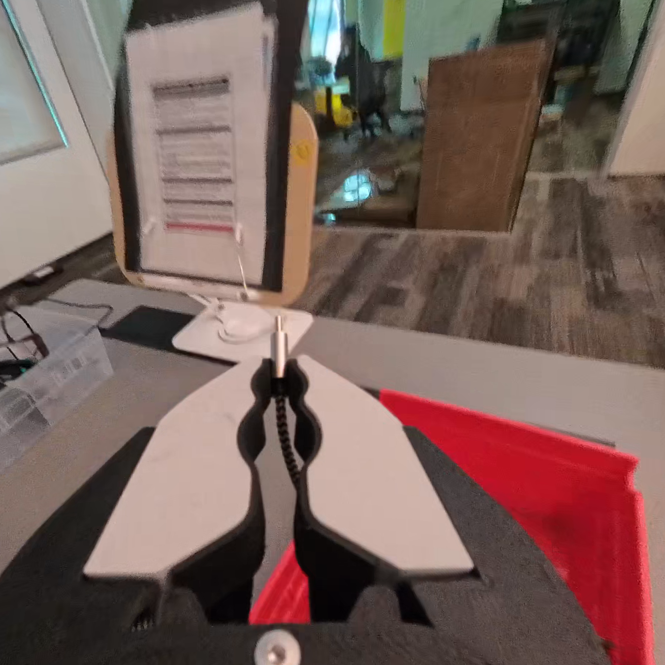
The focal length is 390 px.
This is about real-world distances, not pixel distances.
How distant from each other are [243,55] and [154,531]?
53.3 centimetres

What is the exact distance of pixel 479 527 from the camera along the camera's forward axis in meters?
0.071

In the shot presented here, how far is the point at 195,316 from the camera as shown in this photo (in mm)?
759

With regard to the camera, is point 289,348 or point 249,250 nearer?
point 249,250

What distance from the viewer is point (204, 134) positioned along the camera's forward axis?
51.1cm

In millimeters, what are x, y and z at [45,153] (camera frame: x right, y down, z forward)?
(-2172, -1328, 2875)

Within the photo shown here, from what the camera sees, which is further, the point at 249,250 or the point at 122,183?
the point at 122,183

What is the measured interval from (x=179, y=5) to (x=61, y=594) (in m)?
0.651

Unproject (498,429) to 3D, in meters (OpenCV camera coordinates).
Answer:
(0.149, 0.093, 0.373)

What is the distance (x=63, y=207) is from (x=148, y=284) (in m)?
3.214

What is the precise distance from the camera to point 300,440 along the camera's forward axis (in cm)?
10.0

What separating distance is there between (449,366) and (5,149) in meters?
3.516

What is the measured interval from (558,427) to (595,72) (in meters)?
6.227

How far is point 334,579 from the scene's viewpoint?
6.7 cm

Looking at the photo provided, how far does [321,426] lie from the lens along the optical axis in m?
0.094

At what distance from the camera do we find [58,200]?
2.977 metres

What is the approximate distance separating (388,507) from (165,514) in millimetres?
43

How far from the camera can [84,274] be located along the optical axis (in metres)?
2.815

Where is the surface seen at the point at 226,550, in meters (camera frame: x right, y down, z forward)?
(-0.019, 0.038, 0.062)

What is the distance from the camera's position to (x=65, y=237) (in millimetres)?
3041
